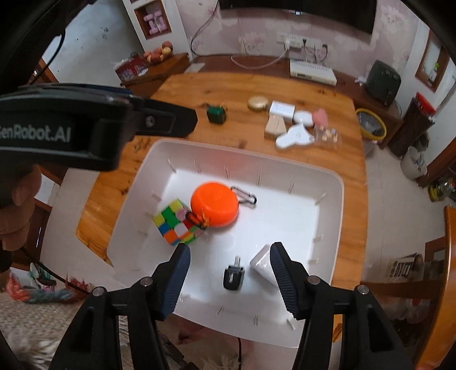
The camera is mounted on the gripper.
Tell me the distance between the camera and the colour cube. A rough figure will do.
24 centimeters

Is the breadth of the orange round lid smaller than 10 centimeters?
yes

